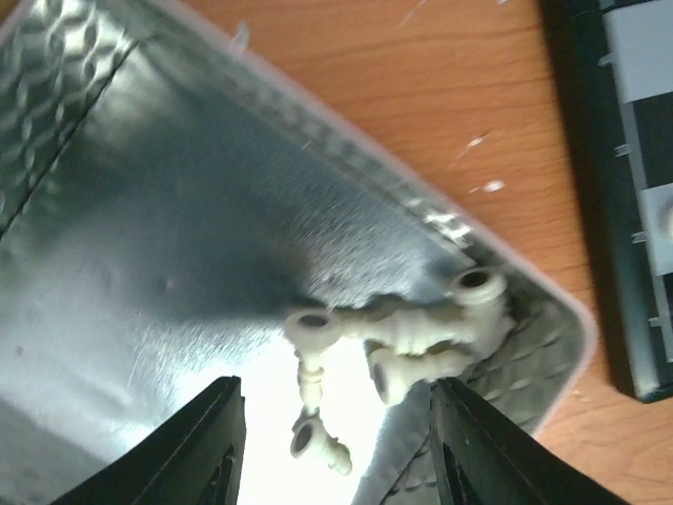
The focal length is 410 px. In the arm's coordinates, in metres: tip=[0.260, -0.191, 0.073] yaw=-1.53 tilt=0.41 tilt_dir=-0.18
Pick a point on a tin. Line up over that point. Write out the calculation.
Tin: pixel (158, 242)
Where the gripper would land: (327, 353)
Gap right in the picture ≈ -0.060 m
Gap up in the picture ≈ 0.038 m
Picture right, in the arm's axes = (cos(yaw), sin(yaw)) = (cos(-1.53), sin(-1.53)) = (0.041, -0.999)
Picture up, in the arm's axes = (-sin(yaw), cos(yaw)) = (0.999, 0.041)
Move = gap right * picture right + gap up * picture up = -0.060 * (0.041, -0.999) + 0.038 * (0.999, 0.041) = (0.036, 0.061) m
Target = tip + move = (0.260, -0.191) + (0.036, 0.061) = (0.296, -0.130) m
Length of the move = sqrt(0.036^2 + 0.061^2) = 0.071 m
Already lined up (within 0.02 m)? 0.071 >= 0.02, so no
